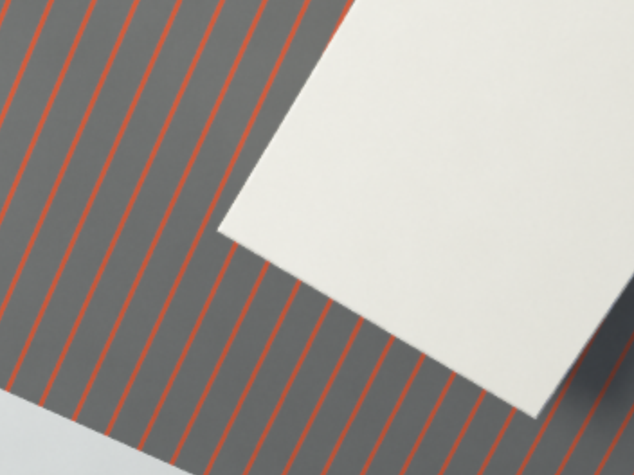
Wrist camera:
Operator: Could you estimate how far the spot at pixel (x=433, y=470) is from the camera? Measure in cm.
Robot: 31.3cm
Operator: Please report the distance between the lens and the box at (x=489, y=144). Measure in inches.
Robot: 9.4in
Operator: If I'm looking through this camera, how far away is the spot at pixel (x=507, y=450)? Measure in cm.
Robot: 31.0cm
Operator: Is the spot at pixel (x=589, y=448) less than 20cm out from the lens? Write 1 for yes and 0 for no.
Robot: 0
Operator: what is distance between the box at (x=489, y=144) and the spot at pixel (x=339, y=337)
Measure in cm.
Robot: 9.1cm
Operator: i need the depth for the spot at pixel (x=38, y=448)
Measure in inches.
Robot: 12.8in
